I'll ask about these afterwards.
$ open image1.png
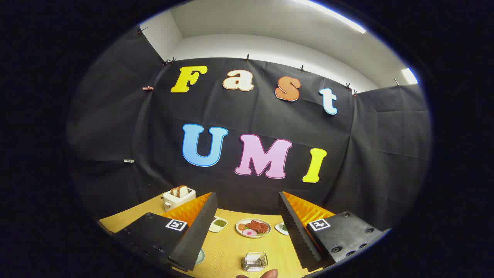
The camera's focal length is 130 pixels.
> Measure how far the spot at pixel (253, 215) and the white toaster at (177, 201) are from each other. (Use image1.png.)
approx. 51.7 cm
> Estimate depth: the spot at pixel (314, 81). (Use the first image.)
approx. 82.0 cm
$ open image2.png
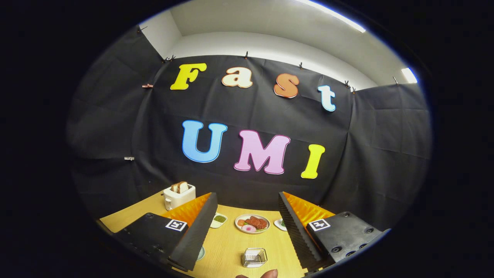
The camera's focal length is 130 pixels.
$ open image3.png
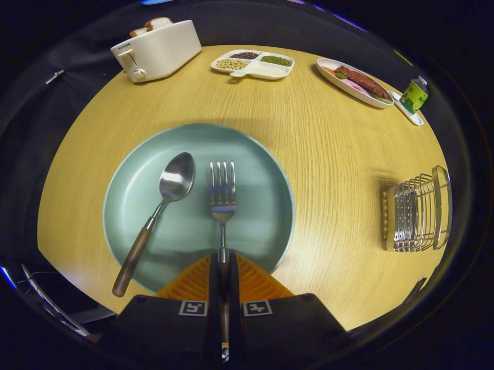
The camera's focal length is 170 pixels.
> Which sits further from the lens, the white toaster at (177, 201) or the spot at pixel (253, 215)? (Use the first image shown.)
the spot at pixel (253, 215)
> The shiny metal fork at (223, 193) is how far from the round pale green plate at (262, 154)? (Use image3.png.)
approx. 6.2 cm
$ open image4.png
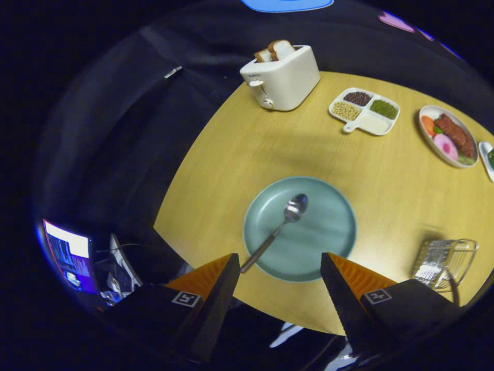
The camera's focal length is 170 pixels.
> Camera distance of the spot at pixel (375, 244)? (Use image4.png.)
approx. 20.5 cm
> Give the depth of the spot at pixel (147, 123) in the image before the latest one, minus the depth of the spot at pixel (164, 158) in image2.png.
-58.7 cm
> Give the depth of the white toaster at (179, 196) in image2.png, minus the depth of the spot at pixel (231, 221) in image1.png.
-9.3 cm
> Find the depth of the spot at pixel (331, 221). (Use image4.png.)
approx. 25.8 cm
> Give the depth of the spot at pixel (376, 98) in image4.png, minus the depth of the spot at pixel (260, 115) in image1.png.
-52.7 cm
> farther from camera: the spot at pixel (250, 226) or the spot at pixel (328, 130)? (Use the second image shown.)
the spot at pixel (328, 130)
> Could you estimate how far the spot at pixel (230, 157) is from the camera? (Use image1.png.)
approx. 80.8 cm
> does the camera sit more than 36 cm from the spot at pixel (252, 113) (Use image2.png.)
yes
